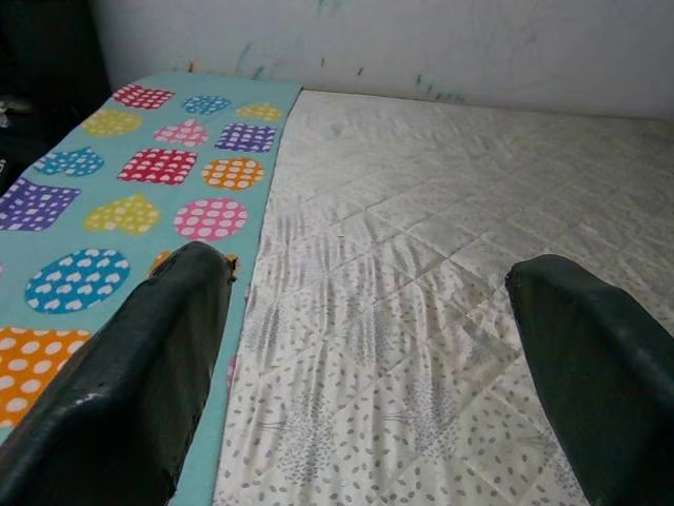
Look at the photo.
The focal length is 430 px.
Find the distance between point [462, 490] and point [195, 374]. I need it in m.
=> Around 0.448m
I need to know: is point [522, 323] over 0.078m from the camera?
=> Yes
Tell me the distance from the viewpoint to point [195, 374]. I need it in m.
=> Around 0.080m
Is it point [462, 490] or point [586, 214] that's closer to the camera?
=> Point [462, 490]
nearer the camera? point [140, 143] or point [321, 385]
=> Point [321, 385]
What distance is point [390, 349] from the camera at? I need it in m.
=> Around 0.572m
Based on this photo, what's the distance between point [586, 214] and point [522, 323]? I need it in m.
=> Around 0.923m
